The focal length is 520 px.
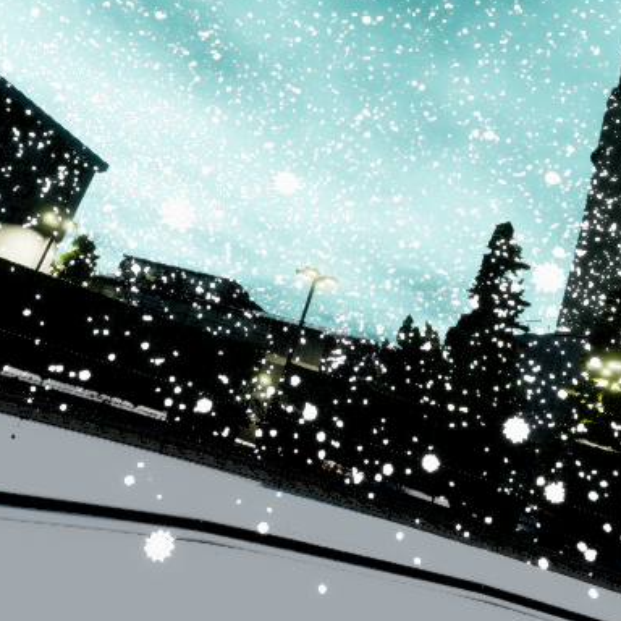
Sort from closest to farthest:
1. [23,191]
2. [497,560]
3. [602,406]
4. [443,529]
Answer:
[497,560] < [443,529] < [602,406] < [23,191]

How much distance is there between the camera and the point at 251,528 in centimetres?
999

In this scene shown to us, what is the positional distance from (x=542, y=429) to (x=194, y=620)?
113ft

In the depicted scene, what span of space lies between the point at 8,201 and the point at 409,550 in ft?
111

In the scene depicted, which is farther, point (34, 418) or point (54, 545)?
point (34, 418)

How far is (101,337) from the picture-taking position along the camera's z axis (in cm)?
2098

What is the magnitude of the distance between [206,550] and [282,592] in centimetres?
158

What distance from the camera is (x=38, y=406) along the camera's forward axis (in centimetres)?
1651

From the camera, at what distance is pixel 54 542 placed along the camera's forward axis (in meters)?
7.18

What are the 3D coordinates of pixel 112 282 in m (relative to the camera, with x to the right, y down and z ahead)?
(-14.58, -2.23, 39.64)

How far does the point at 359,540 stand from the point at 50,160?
35135 mm

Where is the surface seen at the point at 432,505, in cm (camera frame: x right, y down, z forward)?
(618, 961, 2610)

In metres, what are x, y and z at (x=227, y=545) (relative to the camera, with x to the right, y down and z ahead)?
(-1.39, 4.03, 9.37)

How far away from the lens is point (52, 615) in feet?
17.5

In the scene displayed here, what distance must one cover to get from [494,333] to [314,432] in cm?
1689

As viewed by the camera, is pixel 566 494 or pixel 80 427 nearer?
pixel 80 427

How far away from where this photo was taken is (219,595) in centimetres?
706

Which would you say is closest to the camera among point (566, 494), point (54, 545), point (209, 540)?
point (54, 545)

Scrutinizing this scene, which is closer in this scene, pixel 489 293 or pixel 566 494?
pixel 566 494

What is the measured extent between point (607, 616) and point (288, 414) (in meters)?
13.9

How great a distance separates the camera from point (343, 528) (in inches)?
514

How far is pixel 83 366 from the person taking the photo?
20706mm

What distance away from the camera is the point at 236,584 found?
769 centimetres
